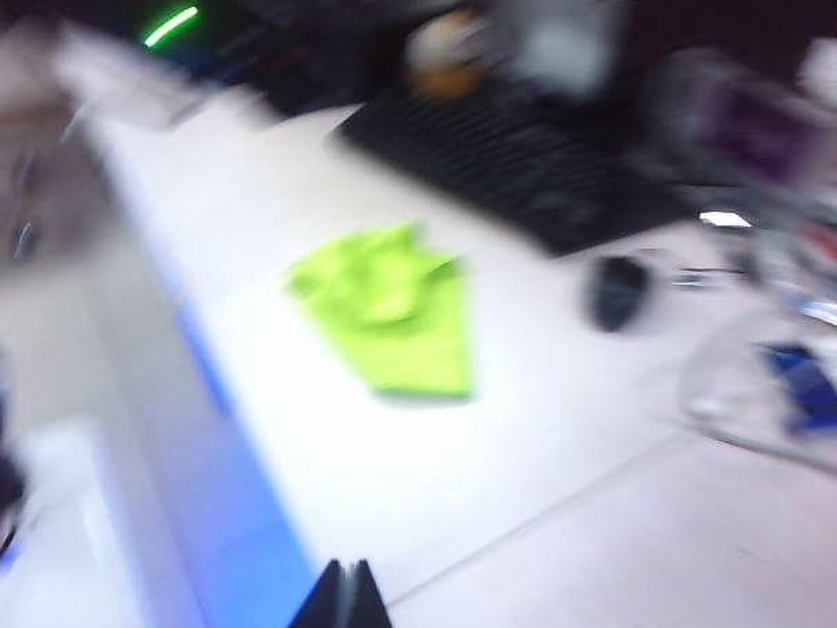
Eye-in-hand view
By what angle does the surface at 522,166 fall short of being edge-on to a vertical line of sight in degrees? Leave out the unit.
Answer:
81
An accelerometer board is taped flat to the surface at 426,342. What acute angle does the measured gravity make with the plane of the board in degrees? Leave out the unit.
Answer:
87
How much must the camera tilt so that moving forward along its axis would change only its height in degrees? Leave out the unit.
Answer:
44
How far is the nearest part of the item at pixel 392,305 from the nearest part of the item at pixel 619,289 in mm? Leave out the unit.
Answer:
122
